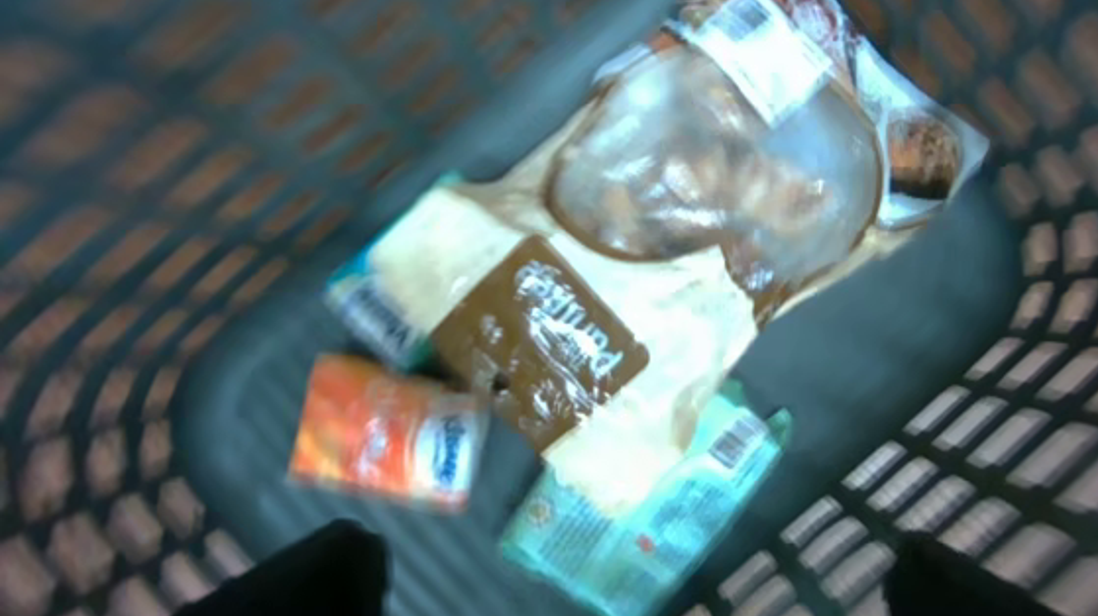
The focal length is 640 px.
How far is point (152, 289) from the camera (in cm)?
22.2
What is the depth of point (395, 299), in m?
0.27
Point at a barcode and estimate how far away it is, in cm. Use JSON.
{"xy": [743, 436], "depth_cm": 27.7}
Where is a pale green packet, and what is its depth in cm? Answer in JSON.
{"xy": [621, 560], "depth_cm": 26.9}
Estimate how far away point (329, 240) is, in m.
0.27
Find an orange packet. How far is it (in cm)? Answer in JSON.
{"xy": [389, 432], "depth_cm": 26.5}
